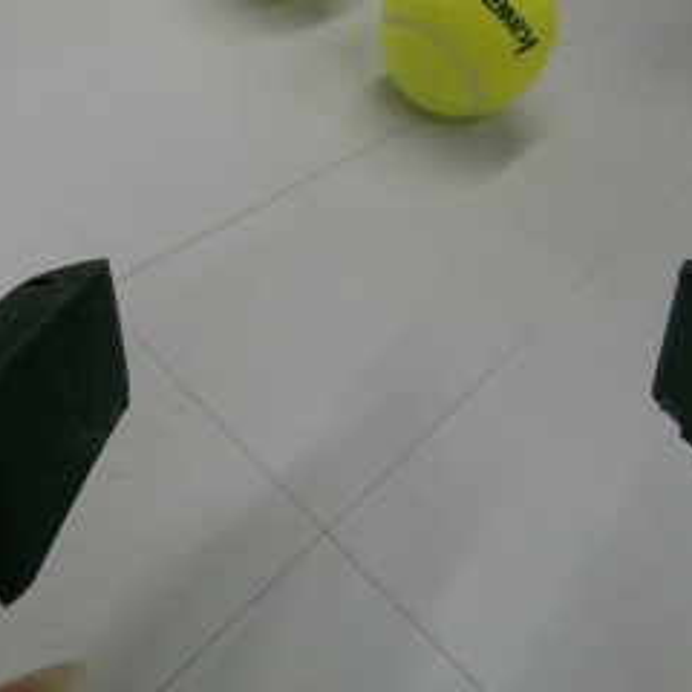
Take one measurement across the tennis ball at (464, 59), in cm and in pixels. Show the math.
True size ≈ 5.8 cm
Edges: (384, 59), (546, 59)
Size in pixels = 546 − 384 = 162 px
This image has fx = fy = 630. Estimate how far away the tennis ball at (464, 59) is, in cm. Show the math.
Depth = focal length × true size ÷ size in pixels = 630 × 5.8 ÷ 162 = 22.6 cm
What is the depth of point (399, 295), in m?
0.192
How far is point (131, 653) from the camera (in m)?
0.122
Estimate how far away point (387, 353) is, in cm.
17.7
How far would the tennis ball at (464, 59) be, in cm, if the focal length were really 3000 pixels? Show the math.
Depth = focal length × true size ÷ size in pixels = 3000 × 5.8 ÷ 162 = 107.4 cm
